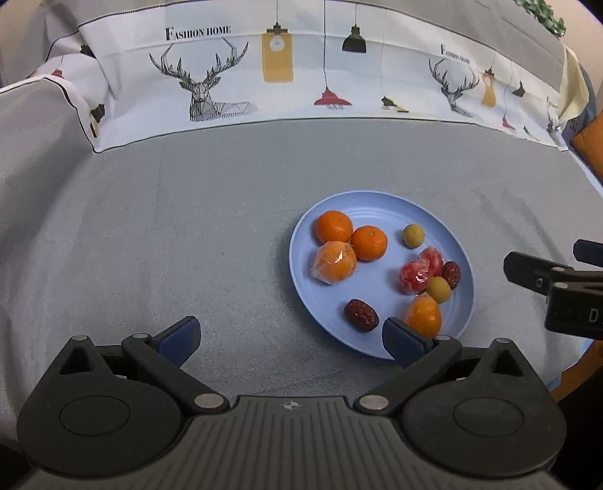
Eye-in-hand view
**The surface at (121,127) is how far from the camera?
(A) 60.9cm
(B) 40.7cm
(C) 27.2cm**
(B) 40.7cm

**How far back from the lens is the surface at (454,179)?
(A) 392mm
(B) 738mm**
(A) 392mm

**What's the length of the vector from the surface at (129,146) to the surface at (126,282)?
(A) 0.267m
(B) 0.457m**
(A) 0.267m

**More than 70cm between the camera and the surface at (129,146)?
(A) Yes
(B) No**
(B) No

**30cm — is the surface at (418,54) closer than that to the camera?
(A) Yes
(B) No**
(B) No

